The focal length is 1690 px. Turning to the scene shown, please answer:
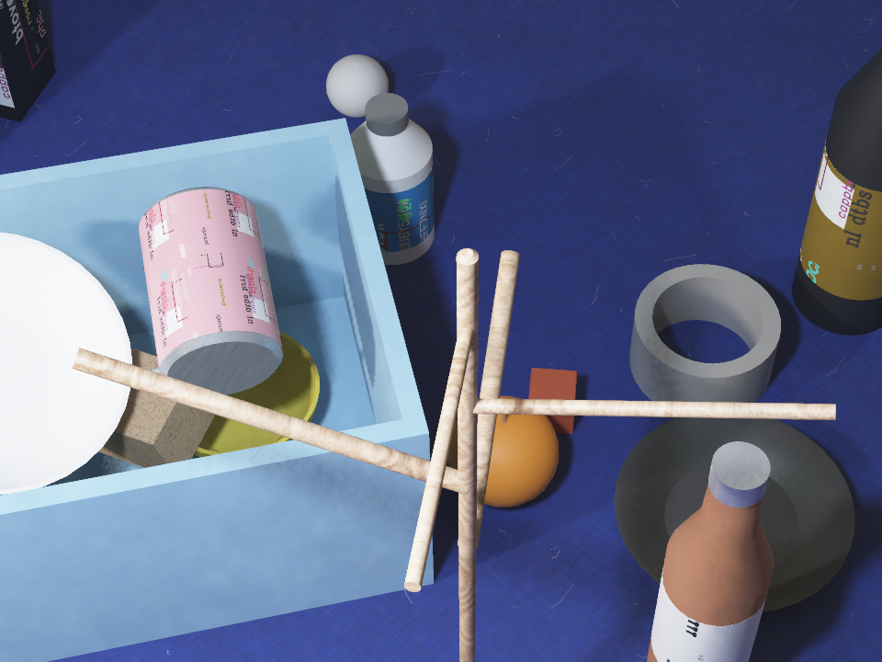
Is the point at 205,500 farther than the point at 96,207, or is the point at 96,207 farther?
the point at 96,207

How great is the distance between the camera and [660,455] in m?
1.140

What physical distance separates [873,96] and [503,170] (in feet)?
1.121

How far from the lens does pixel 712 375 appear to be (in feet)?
3.732

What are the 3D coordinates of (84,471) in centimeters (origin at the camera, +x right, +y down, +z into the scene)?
(-24.2, 9.5, 115.0)

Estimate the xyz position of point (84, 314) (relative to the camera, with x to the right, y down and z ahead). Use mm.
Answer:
(-224, -10, 1066)

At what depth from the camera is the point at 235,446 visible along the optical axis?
1156 mm

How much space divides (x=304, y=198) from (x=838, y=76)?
491 mm

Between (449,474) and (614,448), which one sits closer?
(449,474)

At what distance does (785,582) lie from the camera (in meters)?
1.080

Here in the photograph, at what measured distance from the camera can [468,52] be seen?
1.407 metres

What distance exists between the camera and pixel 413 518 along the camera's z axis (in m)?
1.029

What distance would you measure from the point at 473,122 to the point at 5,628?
560mm

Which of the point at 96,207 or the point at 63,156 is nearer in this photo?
the point at 96,207

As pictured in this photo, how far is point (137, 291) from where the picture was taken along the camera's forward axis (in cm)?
118.9

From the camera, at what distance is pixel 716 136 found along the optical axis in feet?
4.406

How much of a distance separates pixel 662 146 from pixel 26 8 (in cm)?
51.0

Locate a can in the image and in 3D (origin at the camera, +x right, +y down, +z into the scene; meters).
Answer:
(209,290), at (-0.136, -0.024, 0.996)
